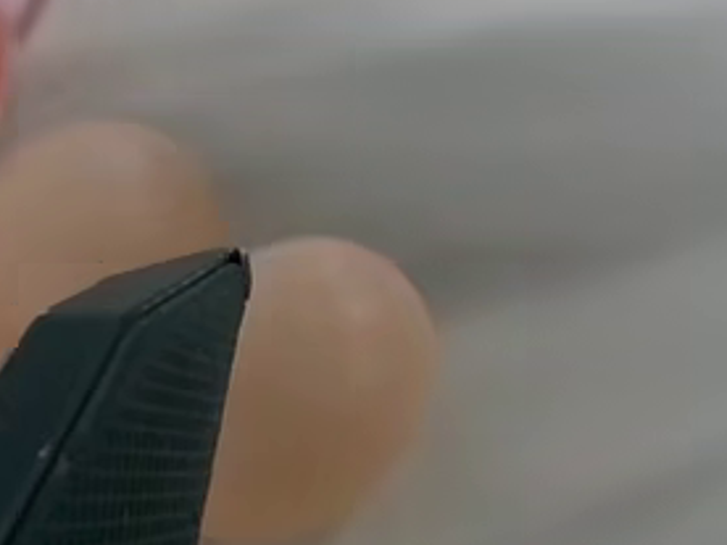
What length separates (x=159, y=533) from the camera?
82mm

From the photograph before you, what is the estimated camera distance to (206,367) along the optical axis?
9.5 centimetres

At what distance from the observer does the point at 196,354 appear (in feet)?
0.301

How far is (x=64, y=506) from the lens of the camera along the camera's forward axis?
0.067 metres

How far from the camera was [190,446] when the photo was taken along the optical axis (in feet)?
0.300

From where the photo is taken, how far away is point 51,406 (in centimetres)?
7.0

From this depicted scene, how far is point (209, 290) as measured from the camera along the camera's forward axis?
94 mm

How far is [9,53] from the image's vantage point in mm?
241
